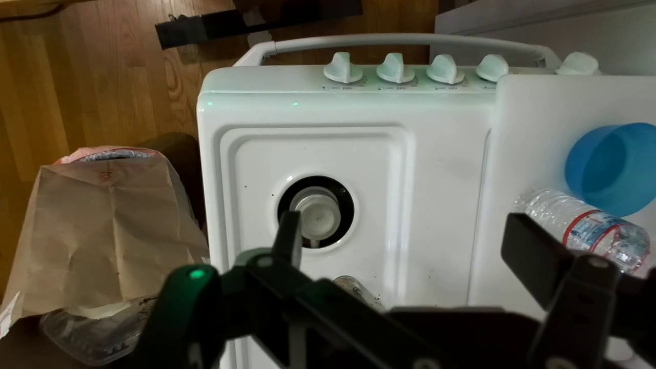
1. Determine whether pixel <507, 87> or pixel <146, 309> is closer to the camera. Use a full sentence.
Weighing pixel <507, 87> against pixel <146, 309> for camera distance, the nearer is pixel <507, 87>.
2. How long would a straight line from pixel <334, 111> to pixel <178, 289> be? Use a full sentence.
The estimated distance from pixel <178, 289> to pixel <334, 111> is 35.9 cm.
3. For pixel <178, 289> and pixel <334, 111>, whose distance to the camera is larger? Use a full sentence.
Between pixel <334, 111> and pixel <178, 289>, the one that lies farther from the camera is pixel <334, 111>.
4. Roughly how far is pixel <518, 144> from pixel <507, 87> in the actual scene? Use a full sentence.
As the crow flies, pixel <518, 144> to pixel <507, 87> is 7.4 cm.
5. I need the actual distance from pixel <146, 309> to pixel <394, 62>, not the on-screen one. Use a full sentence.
The real-world distance between pixel <146, 309> and pixel <394, 62> is approximately 59.6 cm.
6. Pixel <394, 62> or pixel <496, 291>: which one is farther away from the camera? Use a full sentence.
Of the pair pixel <394, 62> and pixel <496, 291>, the one farther out is pixel <496, 291>.
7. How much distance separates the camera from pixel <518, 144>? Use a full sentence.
The depth at pixel <518, 144> is 47.4 cm.
